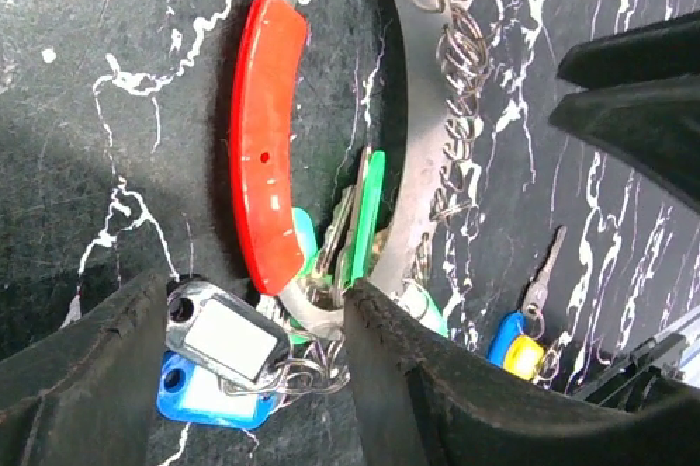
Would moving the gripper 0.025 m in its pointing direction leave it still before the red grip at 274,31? Yep.
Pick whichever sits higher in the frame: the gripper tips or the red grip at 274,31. The red grip at 274,31 is higher in the frame.
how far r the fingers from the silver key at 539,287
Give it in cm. The fingertips are 22.6 cm from the silver key at 539,287.
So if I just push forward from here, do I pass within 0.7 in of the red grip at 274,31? Nope.
